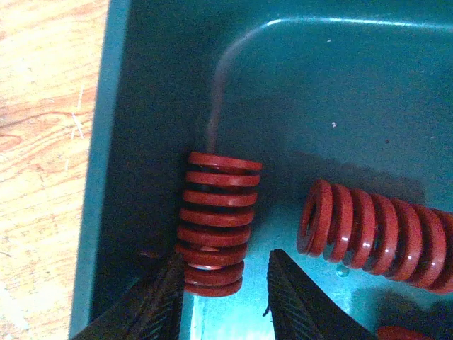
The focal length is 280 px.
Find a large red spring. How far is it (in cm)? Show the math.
Location: (219, 196)
Edge pixels: (203, 295), (226, 157)
Apparent span = √((226 − 203)² + (295 − 157)²) = 140 px
True span ≈ 5.1 cm
Distance from the camera = focal length × true span / apparent span = 280 × 5.1 / 140 = 10.2 cm
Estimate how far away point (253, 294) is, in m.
0.125
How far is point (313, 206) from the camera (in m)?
0.110
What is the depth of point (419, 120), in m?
0.114
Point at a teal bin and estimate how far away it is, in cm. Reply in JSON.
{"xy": [335, 88], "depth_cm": 11.8}
